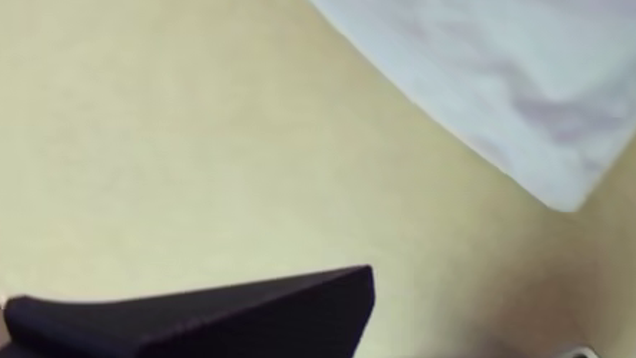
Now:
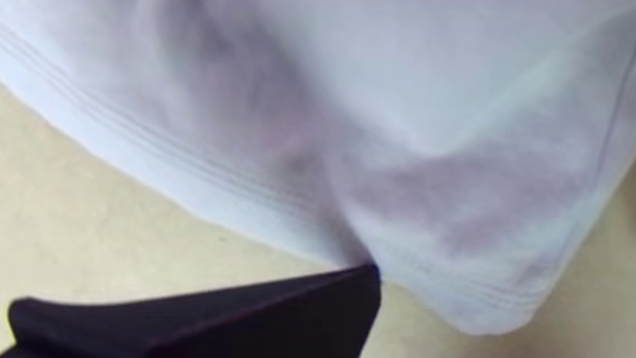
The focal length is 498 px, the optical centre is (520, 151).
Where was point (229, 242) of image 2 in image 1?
[424, 123]
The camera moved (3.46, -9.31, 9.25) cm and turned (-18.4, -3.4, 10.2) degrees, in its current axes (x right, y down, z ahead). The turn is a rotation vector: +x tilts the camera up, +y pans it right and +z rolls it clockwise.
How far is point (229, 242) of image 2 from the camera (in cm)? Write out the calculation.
Match in image 1: (424, 123)
Lens distortion: too large to triangulate
Depth ≈ 10.4 cm
